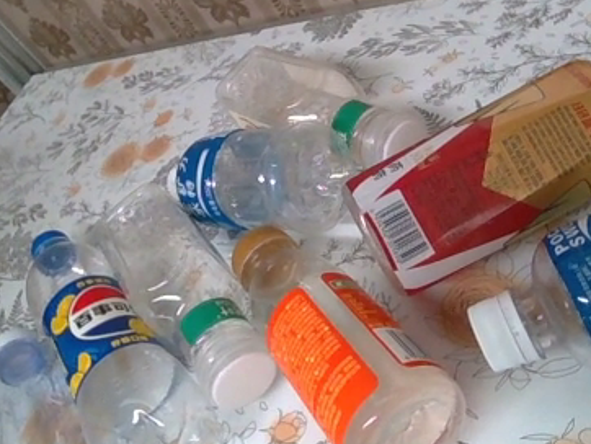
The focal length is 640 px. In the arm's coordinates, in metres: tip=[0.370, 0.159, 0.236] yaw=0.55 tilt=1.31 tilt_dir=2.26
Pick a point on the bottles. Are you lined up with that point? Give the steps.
Bottles: at (363, 364)
Spot straight below the gripper: below the image
Error right in the image ≈ -0.043 m
Error up in the image ≈ 0.093 m
Image right, in the arm's axes = (cos(yaw), sin(yaw)) = (cos(0.55), sin(0.55)) = (0.853, 0.523)
Image up, in the arm's axes = (-sin(yaw), cos(yaw)) = (-0.523, 0.853)
Move = error right × image right + error up × image up = -0.043 × (0.853, 0.523) + 0.093 × (-0.523, 0.853) = (-0.085, 0.057) m
Target = tip + move = (0.370, 0.159) + (-0.085, 0.057) = (0.285, 0.216) m
Length of the move = √((-0.085)² + 0.057²) = 0.102 m
Lined up (within 0.02 m)? 0.102 ≥ 0.02, so no
